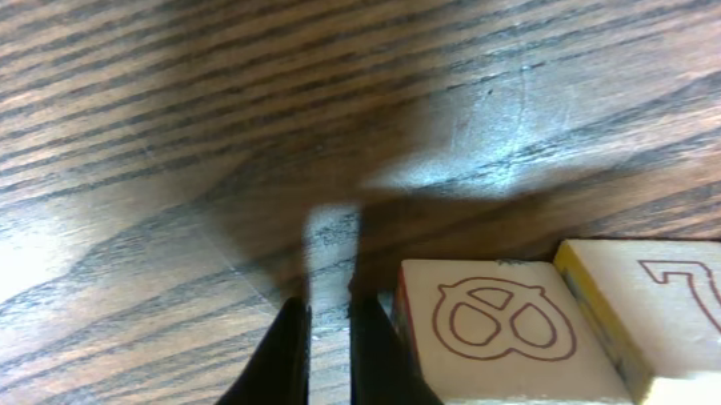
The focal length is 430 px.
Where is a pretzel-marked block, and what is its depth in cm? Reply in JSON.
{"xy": [492, 327], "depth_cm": 7.4}
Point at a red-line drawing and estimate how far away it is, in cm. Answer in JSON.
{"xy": [499, 297], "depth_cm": 7.9}
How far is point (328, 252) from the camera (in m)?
0.087
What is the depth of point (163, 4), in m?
0.062
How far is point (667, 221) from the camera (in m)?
0.080
